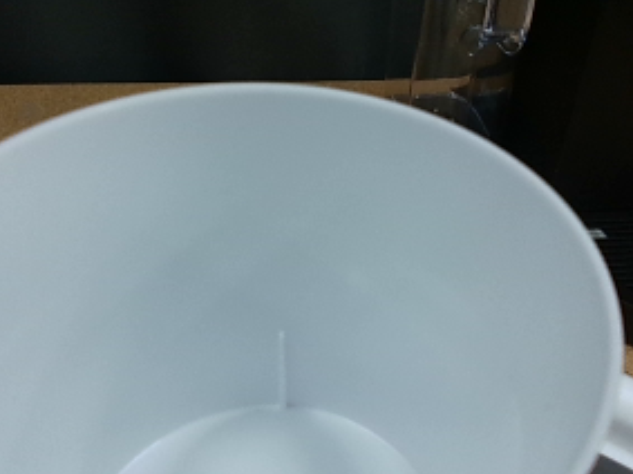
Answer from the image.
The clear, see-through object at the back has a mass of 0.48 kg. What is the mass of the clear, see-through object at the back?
The clear object at the back has a mass of 0.48 kg.
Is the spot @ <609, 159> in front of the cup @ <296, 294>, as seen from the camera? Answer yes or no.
No.
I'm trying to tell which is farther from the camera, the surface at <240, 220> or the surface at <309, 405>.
The surface at <309, 405>.
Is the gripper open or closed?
Can't tell; no gripper visible.
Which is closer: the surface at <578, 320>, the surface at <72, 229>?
The surface at <578, 320>.
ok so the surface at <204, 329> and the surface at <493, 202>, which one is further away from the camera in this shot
The surface at <204, 329>.
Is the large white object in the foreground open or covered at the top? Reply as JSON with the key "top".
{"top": "open"}
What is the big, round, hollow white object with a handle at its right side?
It is a white cup.
